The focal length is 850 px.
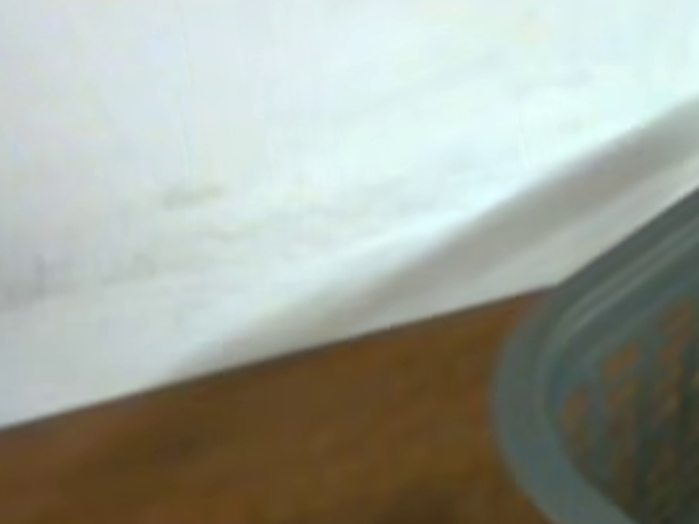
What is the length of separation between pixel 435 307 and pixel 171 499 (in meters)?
0.250

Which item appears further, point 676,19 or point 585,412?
point 676,19

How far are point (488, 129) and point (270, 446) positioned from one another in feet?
0.925

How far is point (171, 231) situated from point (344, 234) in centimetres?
11.9

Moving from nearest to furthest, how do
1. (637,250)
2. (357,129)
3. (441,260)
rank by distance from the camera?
(637,250) < (357,129) < (441,260)

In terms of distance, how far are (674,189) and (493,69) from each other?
0.207m

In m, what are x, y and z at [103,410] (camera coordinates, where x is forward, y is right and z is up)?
(0.705, -0.186, -0.116)

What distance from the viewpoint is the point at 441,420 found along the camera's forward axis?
0.636m

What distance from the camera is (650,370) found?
0.372 meters

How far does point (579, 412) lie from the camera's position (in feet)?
1.113

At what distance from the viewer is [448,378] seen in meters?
0.665

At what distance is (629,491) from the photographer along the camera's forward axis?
16.54 inches

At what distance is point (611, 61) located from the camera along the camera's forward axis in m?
0.578

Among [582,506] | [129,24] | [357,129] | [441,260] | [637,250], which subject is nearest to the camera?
[582,506]

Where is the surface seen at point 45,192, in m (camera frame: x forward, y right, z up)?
(0.581, -0.185, 0.042)

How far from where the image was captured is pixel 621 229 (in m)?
0.688

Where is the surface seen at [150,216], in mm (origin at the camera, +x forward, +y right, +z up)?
(605, -128, 29)

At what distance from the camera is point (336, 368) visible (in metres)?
0.693

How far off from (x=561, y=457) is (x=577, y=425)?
69mm

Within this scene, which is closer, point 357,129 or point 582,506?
point 582,506

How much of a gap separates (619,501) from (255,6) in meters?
0.347

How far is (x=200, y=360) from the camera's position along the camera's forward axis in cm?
70.3

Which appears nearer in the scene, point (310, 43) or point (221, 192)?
point (310, 43)
